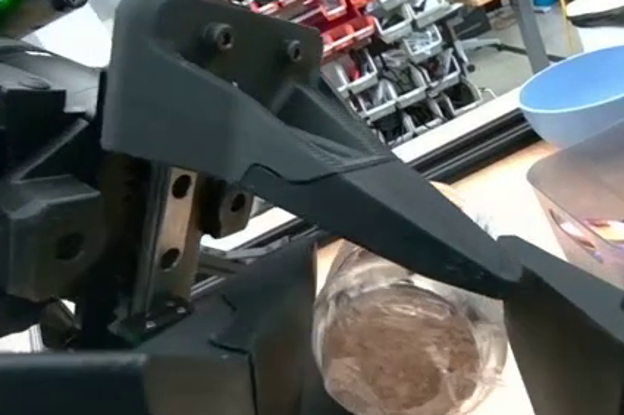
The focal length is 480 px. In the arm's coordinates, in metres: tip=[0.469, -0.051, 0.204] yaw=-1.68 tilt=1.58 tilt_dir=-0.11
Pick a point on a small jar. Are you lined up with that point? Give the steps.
Small jar: at (408, 333)
Going straight down, the gripper lands at: (403, 253)
Gap right in the image ≈ -0.004 m
Gap up in the image ≈ -0.018 m
Image right, in the arm's axes = (cos(yaw), sin(yaw)) = (cos(-1.68), sin(-1.68)) = (-0.109, -0.994)
Image up, in the arm's axes = (-sin(yaw), cos(yaw)) = (0.994, -0.109)
Move = gap right × image right + gap up × image up = -0.004 × (-0.109, -0.994) + (-0.018) × (0.994, -0.109) = (-0.017, 0.006) m
New position = tip + move = (0.469, -0.051) + (-0.017, 0.006) = (0.452, -0.045) m
Length of the move = √((-0.017)² + 0.006²) = 0.018 m
Lined up (within 0.02 m)? 0.018 < 0.02, so yes
